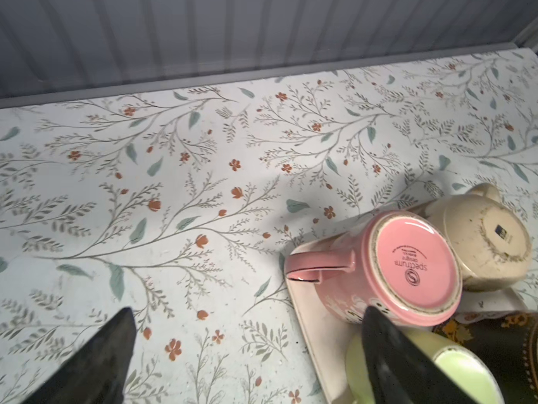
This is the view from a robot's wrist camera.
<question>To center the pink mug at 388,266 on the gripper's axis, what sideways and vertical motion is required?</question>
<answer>Right 4.4 in / down 2.7 in</answer>
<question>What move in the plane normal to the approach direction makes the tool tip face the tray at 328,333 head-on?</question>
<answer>Right 3.5 in / down 7.4 in</answer>
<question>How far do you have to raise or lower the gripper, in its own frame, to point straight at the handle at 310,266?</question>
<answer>Down 3.9 in</answer>
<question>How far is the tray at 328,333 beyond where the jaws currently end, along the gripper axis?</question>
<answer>About 4.7 in</answer>
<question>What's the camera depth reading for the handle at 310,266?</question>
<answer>About 9.8 in</answer>
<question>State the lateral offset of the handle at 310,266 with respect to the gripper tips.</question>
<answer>Right 2.4 in</answer>
